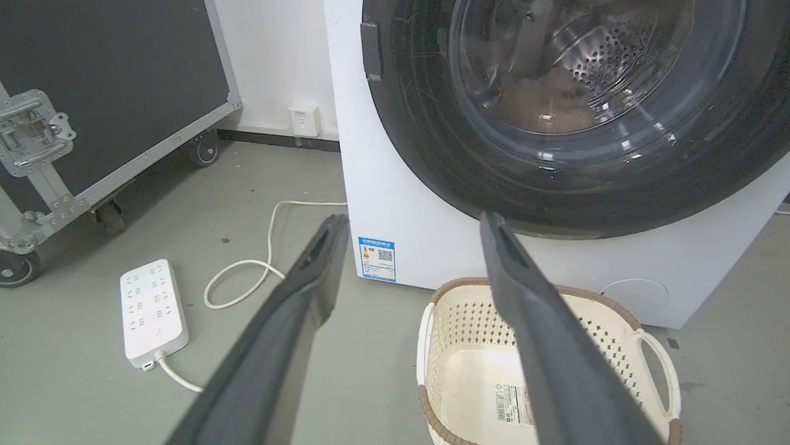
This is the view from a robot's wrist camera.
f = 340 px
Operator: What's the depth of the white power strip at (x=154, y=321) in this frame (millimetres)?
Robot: Looks like 613 mm.
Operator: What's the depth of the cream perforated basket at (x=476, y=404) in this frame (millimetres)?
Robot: Looks like 518 mm.
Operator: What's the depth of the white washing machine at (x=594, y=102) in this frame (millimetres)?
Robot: Looks like 439 mm.
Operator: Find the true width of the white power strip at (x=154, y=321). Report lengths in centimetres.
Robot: Looks like 10.9 cm.
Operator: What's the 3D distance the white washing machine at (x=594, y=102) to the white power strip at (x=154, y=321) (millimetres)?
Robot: I'd say 833 mm.
